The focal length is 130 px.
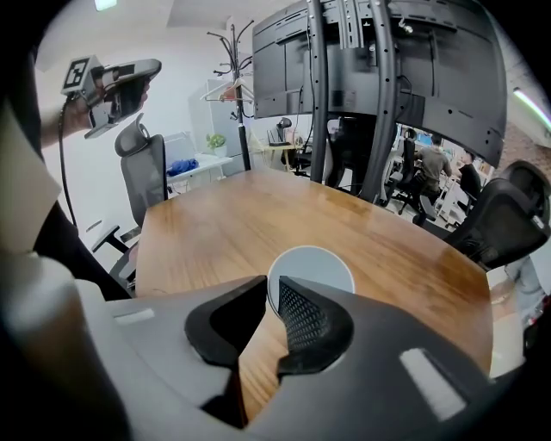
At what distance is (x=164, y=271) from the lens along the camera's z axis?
196mm

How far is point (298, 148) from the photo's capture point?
1.642m

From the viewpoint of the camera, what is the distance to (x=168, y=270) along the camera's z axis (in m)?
0.200

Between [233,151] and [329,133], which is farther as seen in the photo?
[233,151]

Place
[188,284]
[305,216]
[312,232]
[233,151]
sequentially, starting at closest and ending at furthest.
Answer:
1. [188,284]
2. [312,232]
3. [305,216]
4. [233,151]

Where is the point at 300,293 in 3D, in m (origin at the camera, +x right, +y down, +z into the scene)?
(0.017, 0.051, 0.078)

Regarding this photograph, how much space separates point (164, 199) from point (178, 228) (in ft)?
1.185

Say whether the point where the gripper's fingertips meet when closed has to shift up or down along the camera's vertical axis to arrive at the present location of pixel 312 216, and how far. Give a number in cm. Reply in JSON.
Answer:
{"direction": "up", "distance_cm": 5.1}

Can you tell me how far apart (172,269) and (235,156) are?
55.34 inches

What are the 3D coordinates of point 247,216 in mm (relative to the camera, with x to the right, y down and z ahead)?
(-70, 2, 325)

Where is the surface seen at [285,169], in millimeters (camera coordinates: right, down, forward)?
(180, -802, 2156)

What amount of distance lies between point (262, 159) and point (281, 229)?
175.5 centimetres

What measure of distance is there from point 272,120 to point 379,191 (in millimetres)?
1830

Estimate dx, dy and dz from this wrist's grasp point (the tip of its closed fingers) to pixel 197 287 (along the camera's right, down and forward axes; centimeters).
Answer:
(-11.9, 6.4, 7.1)

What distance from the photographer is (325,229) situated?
271mm

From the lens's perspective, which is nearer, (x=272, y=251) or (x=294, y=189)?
(x=272, y=251)

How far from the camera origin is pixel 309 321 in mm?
65

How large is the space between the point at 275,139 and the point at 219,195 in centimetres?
183.3

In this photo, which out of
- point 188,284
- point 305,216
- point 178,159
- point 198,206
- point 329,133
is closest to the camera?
point 188,284

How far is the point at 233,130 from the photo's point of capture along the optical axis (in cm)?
118.7

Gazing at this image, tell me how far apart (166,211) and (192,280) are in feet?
1.075

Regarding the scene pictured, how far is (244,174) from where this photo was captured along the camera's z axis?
601mm

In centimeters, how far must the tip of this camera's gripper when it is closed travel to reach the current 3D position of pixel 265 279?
0.7

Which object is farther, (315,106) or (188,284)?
(315,106)

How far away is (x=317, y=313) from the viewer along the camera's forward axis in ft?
0.199

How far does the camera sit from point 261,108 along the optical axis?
613 millimetres

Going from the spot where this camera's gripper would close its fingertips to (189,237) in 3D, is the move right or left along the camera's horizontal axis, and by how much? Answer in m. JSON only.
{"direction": "left", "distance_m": 0.194}
